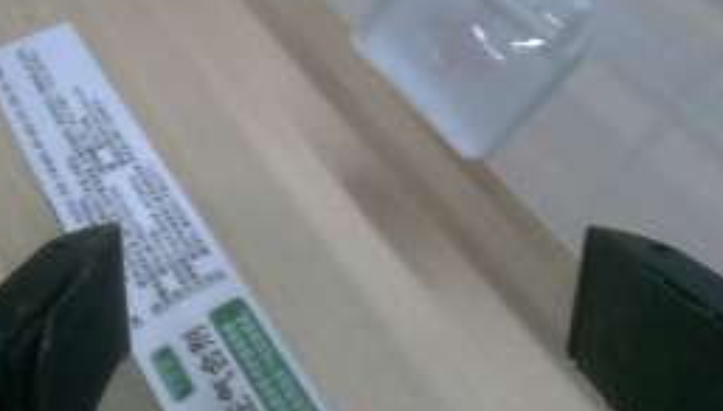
In this photo, of the point at (364, 26) and the carton at pixel (161, 288), the more distant one is the point at (364, 26).
Relative to the camera, the point at (510, 336) sits at a depth of 8.9 inches.
From the viewpoint, the point at (364, 237) is farther than the point at (40, 361) by approximately 6.9 inches.
The vector from the point at (510, 336) to the carton at pixel (161, 288) has a length of 5.6 inches.
In the comparison between the point at (673, 74) and the point at (454, 403), the closer to the camera is the point at (673, 74).
The distance between the lens and the point at (229, 85) is 10.7 inches.
